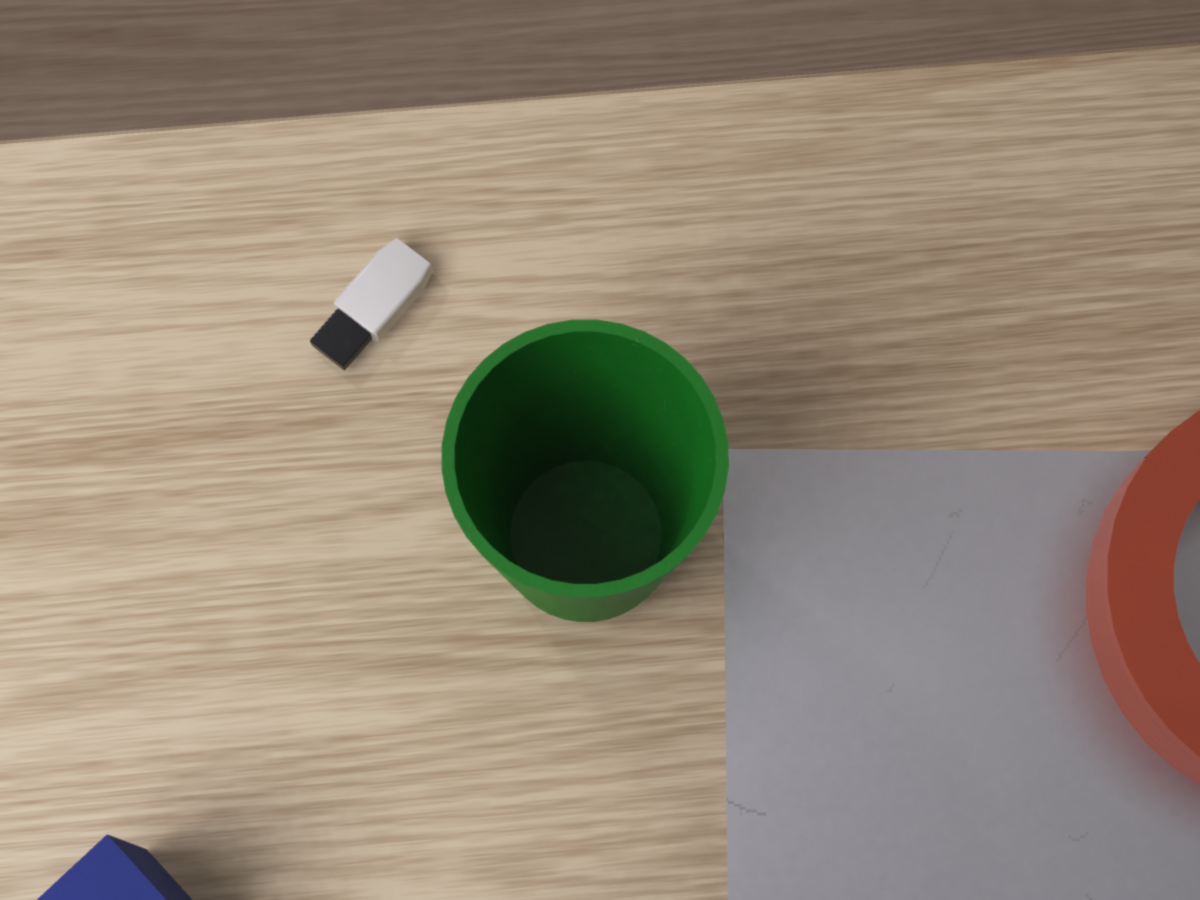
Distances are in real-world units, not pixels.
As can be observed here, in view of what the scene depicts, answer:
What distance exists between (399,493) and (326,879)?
103 mm

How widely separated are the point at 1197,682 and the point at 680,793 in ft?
0.439

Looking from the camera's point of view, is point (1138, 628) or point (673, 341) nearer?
point (1138, 628)

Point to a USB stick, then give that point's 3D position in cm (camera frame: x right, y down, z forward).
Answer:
(372, 302), at (-6.2, -4.0, 56.8)

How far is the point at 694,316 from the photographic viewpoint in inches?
22.69

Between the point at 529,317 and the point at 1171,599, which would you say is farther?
the point at 529,317

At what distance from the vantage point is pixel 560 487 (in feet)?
1.835

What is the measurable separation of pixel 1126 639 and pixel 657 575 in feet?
0.441

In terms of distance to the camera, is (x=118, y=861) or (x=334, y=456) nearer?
(x=118, y=861)

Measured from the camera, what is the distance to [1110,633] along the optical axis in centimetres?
53.3

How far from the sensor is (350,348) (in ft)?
1.860

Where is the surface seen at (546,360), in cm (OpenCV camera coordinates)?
(-1.3, -2.1, 49.8)

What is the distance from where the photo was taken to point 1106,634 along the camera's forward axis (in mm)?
536

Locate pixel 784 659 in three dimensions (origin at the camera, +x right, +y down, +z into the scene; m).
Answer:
(0.049, 0.055, 0.551)

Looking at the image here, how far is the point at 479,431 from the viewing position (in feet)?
1.639

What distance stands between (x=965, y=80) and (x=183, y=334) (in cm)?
23.1

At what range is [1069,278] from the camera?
0.580m

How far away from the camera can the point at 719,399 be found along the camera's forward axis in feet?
1.871
